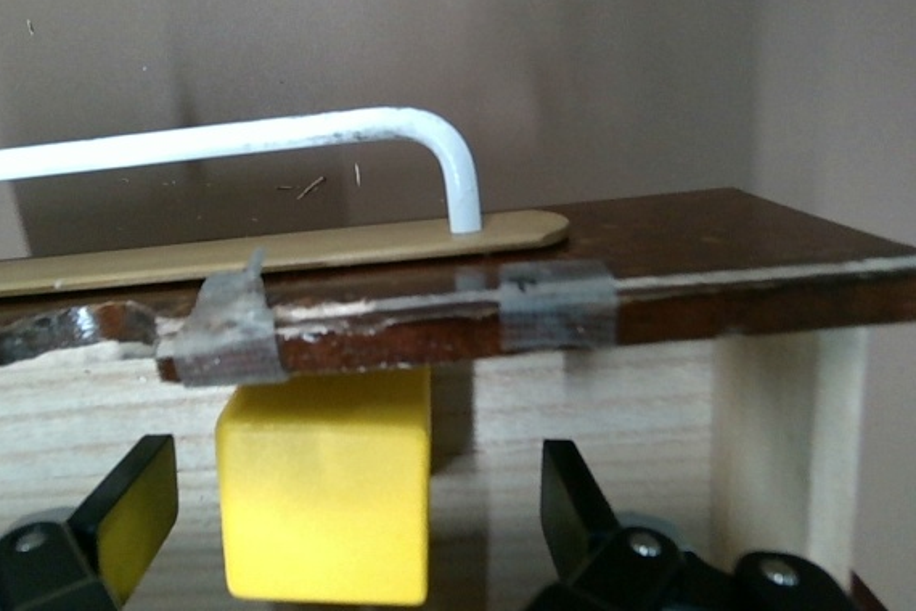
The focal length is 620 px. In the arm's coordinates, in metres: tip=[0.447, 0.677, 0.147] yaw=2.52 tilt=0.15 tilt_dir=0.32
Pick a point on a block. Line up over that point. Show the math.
Block: at (322, 454)
Where the gripper would land: (364, 454)
Error right in the picture ≈ -0.007 m
Error up in the picture ≈ 0.011 m
Picture right, in the arm's axes = (cos(yaw), sin(yaw)) = (cos(2.52), sin(2.52)) = (-0.813, 0.582)
Picture up, in the arm's axes = (-sin(yaw), cos(yaw)) = (-0.582, -0.813)
Move = error right * picture right + error up * picture up = -0.007 * (-0.813, 0.582) + 0.011 * (-0.582, -0.813) = (-0.001, -0.013) m
Target = tip + move = (0.447, 0.677) + (-0.001, -0.013) = (0.446, 0.664) m
Distance to move = sqrt((-0.001)^2 + (-0.013)^2) = 0.013 m
Already lined up (within 0.02 m)? 0.013 < 0.02, so yes
